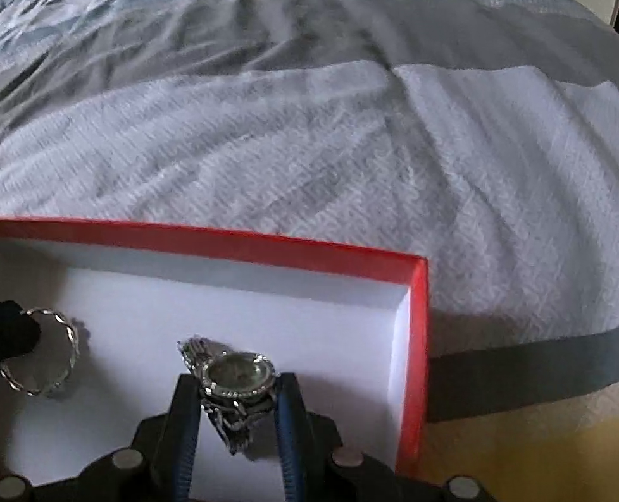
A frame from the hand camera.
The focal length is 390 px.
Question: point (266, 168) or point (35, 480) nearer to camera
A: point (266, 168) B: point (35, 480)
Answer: B: point (35, 480)

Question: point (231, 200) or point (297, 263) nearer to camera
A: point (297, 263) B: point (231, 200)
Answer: A: point (297, 263)

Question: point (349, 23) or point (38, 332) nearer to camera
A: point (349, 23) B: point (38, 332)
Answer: B: point (38, 332)

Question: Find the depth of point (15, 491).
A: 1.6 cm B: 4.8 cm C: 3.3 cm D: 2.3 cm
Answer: B: 4.8 cm

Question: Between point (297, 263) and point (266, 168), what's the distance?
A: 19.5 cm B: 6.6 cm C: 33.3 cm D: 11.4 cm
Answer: B: 6.6 cm

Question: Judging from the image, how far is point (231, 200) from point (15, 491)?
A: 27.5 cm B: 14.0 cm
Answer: B: 14.0 cm

